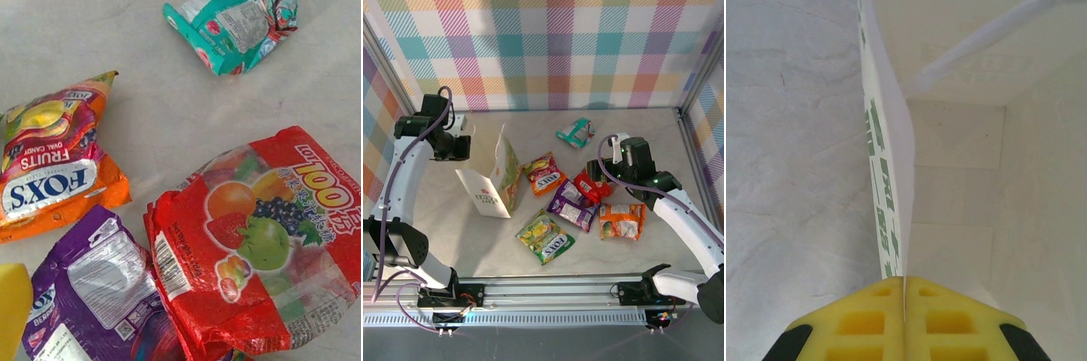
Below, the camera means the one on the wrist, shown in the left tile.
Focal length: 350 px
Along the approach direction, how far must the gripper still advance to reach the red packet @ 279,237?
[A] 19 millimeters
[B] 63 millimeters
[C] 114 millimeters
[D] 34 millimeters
[C]
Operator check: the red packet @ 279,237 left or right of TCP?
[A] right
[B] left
[A]
